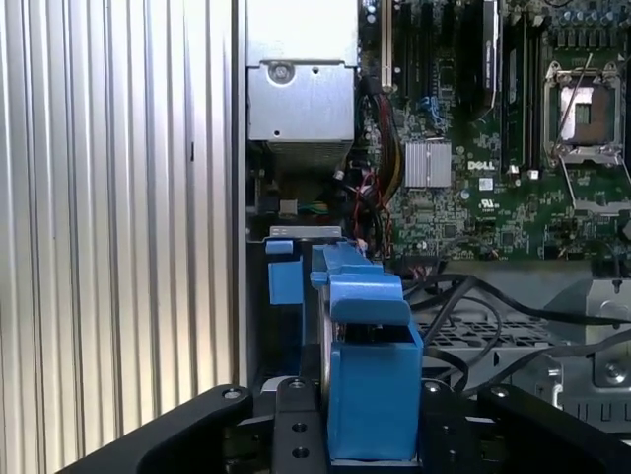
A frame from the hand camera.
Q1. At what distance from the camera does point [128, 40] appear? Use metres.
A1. About 0.382 m.

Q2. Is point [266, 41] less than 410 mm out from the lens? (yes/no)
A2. Yes.

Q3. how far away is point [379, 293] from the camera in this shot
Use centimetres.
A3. About 10.1 cm.

